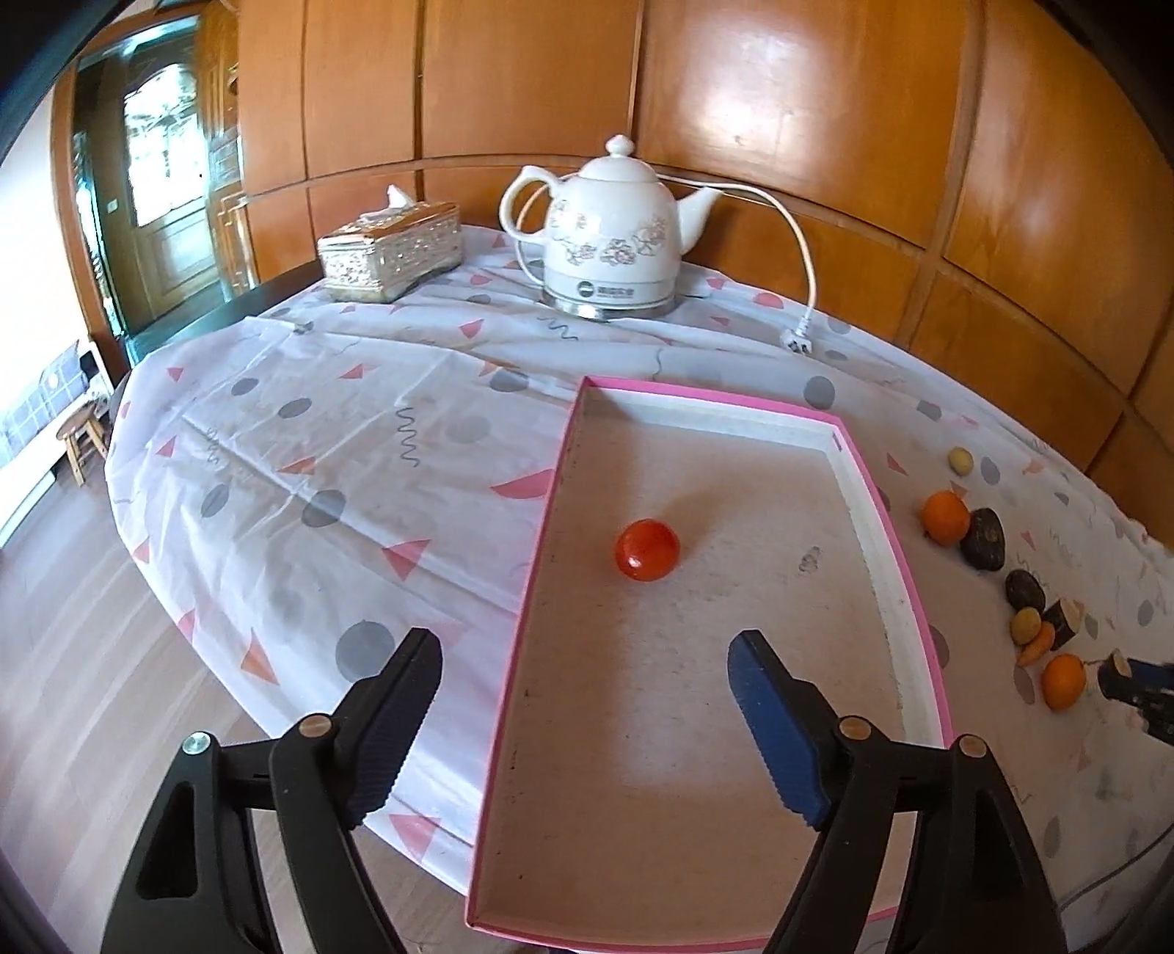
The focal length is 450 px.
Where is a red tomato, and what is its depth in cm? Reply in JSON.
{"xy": [646, 548], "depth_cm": 20.3}
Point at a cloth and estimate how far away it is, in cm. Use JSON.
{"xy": [323, 478], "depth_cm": 25.5}
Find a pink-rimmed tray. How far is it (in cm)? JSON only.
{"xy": [637, 826], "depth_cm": 13.7}
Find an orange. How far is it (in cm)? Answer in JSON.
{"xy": [943, 514], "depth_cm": 23.8}
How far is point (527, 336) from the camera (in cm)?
39.1
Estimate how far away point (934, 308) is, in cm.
37.8
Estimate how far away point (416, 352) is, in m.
0.361
